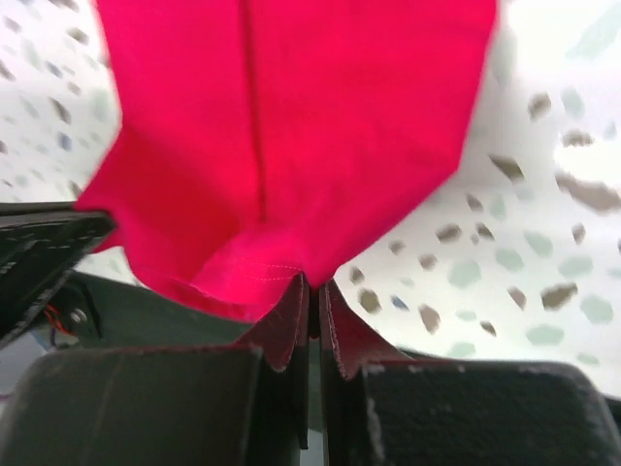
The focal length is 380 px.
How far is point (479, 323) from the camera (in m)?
0.23
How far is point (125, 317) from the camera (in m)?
0.39
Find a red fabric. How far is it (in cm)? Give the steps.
Position in the image: (289, 126)
Opposite edges: (105, 160), (458, 160)
Apparent size = 458 - 105 = 353 px
Real size ≈ 21.1 cm
Distance = focal length * real size / apparent size = 380 * 21.1 / 353 = 22.7 cm
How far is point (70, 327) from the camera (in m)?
0.42
